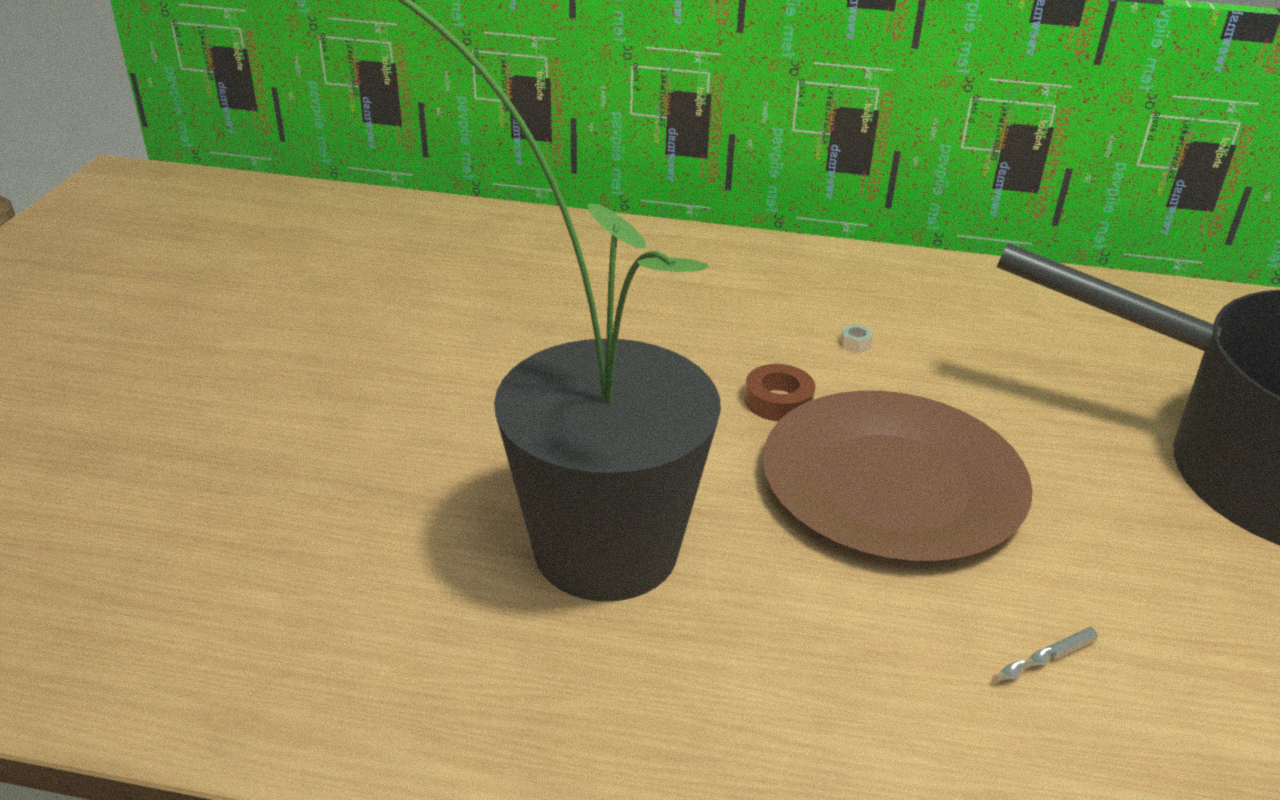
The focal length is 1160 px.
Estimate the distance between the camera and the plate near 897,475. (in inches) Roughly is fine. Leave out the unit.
36
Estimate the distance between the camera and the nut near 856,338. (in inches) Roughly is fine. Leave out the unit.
41
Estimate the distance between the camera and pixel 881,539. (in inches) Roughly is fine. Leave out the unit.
33
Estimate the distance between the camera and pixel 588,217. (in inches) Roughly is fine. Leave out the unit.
50
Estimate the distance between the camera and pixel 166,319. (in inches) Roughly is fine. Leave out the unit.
42
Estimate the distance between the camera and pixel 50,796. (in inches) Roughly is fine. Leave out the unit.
59
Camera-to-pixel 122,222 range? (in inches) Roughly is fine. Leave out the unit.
48
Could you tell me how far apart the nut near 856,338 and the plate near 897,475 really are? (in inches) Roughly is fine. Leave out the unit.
7
